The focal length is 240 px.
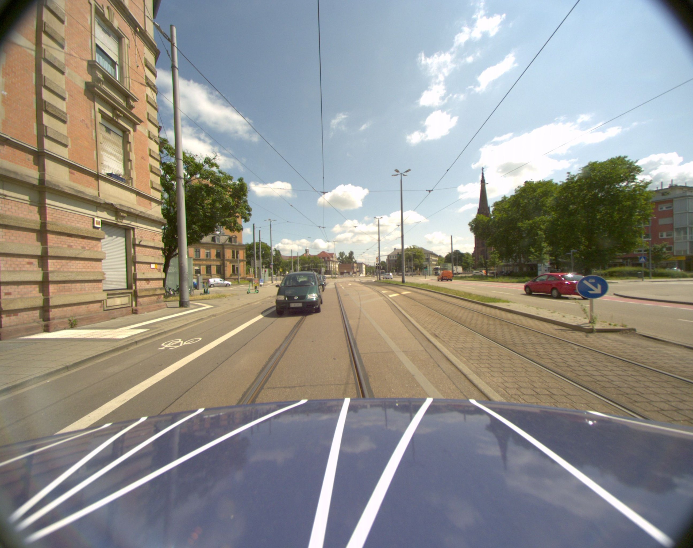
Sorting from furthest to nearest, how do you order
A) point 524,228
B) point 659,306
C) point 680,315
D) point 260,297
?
point 524,228 > point 260,297 > point 659,306 > point 680,315

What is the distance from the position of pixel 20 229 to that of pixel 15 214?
14.4 inches

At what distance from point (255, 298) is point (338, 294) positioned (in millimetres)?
6322

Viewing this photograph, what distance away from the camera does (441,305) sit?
11255mm

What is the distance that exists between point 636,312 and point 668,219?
230 ft

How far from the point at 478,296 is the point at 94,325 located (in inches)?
662

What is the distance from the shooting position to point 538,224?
43378 mm

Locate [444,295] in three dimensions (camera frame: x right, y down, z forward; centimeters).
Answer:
(623, 121, 1569)

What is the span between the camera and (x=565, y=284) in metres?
13.1

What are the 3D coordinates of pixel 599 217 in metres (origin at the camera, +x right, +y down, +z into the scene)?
(38.82, -9.19, 37.62)

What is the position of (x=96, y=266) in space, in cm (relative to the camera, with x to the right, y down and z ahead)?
(-820, -34, 793)

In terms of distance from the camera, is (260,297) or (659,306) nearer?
(659,306)

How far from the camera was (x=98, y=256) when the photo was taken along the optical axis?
7963 millimetres

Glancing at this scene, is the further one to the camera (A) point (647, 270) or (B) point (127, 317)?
(A) point (647, 270)

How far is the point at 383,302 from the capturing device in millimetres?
13004

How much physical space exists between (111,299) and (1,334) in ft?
9.61

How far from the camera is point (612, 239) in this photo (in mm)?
37547

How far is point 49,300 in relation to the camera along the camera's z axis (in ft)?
21.7

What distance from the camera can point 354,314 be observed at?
33.2 ft

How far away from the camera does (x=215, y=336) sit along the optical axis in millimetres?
7098

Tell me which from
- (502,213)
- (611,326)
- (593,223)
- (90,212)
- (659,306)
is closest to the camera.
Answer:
(611,326)

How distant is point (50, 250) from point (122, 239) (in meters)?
2.73

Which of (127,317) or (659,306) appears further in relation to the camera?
(659,306)
